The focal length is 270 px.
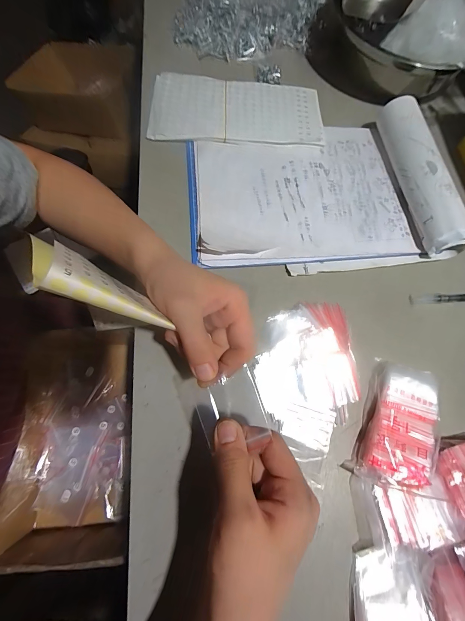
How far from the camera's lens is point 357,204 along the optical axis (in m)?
0.361

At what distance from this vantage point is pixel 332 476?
0.824 ft

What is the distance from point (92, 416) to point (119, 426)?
1.54 inches

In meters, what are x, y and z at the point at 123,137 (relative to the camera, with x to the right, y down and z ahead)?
(-0.343, -0.542, 0.920)

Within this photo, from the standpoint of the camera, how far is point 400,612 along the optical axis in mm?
205

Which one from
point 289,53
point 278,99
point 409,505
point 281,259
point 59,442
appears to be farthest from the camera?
point 289,53

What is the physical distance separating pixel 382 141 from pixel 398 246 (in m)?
0.160

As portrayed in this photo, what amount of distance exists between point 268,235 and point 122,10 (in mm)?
1591

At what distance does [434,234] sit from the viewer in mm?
317

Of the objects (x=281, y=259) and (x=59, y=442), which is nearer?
(x=281, y=259)

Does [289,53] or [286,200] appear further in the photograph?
[289,53]

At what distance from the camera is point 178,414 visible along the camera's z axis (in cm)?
27.1

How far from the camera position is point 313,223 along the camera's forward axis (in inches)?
13.71

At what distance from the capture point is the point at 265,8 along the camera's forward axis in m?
0.471

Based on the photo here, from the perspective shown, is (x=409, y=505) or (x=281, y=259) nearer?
(x=409, y=505)

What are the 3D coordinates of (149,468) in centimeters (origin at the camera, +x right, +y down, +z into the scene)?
(-7.6, 14.8, 24.7)

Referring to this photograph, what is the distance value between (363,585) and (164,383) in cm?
25.4

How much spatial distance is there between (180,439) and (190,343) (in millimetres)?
120

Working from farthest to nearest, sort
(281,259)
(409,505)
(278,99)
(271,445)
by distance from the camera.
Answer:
(278,99)
(281,259)
(409,505)
(271,445)

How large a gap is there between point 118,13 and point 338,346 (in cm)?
174.5

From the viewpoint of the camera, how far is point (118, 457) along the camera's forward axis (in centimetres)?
35.9

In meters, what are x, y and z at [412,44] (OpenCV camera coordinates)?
(0.253, -0.369, 0.397)

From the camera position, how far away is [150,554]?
22.7cm
